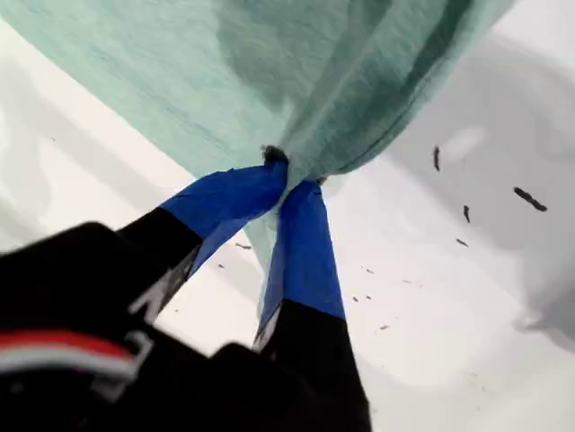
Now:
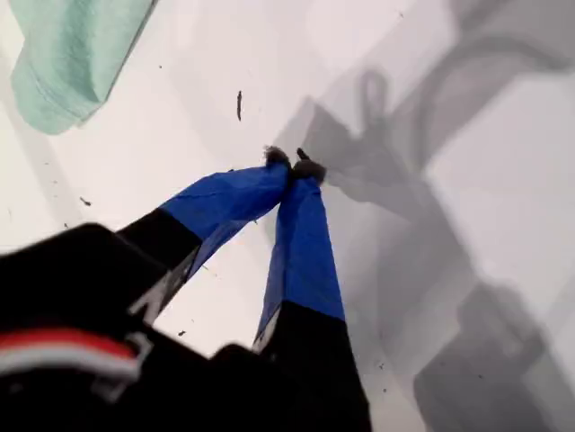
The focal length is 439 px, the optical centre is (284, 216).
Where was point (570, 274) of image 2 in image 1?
out of view
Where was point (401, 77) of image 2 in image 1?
out of view
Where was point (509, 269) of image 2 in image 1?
out of view
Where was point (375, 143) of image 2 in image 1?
out of view
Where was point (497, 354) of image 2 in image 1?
out of view
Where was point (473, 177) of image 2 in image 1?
out of view
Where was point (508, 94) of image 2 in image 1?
out of view
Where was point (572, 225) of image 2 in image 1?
out of view
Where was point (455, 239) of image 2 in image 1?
out of view
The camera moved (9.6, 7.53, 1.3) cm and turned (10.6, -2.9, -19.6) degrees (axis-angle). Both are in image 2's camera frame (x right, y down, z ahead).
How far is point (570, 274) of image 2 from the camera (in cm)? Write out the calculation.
Same point in image 1: out of view, so can't triangulate
Depth by eye ≈ 12.0 cm
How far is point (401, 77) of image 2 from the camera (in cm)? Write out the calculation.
Same point in image 1: out of view, so can't triangulate
Depth by eye ≈ 13.3 cm
